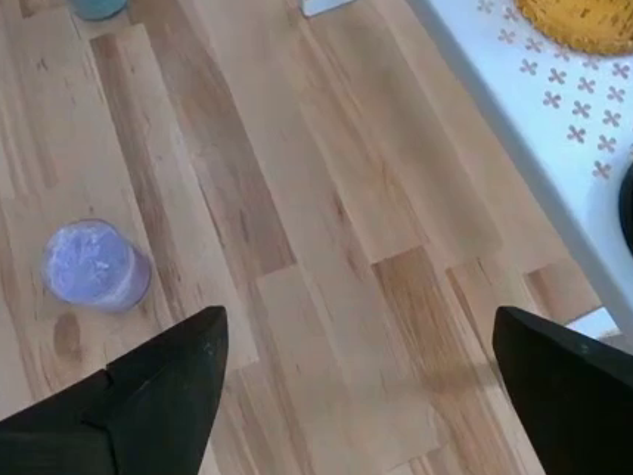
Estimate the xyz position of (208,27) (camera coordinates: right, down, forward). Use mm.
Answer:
(-85, -166, 380)

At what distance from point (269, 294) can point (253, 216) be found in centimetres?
5.6

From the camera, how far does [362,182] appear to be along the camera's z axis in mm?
336

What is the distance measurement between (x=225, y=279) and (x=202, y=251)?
25 mm

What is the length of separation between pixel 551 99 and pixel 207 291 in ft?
0.745

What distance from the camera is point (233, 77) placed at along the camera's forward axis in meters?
0.365

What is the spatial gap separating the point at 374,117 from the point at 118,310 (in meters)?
0.221

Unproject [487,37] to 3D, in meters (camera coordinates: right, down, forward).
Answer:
(0.067, -0.078, 0.186)

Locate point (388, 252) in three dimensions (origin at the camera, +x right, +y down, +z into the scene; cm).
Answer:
(4.9, 1.0, 32.0)

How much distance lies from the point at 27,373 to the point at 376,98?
30.1 centimetres

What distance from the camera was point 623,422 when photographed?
66mm

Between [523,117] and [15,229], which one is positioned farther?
[15,229]

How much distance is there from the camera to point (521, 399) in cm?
9.3

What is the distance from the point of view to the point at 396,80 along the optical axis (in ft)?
1.188

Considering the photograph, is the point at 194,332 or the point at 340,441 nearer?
the point at 194,332

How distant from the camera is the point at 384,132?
1.143 ft

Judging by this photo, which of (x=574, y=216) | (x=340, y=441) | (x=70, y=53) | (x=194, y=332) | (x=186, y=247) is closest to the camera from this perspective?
(x=194, y=332)

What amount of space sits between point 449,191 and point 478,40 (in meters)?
0.157

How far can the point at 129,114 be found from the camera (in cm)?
35.6

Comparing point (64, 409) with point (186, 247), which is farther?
point (186, 247)

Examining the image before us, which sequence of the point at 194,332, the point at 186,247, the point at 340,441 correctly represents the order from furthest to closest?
the point at 186,247
the point at 340,441
the point at 194,332

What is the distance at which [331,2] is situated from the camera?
385mm

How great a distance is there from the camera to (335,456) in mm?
281
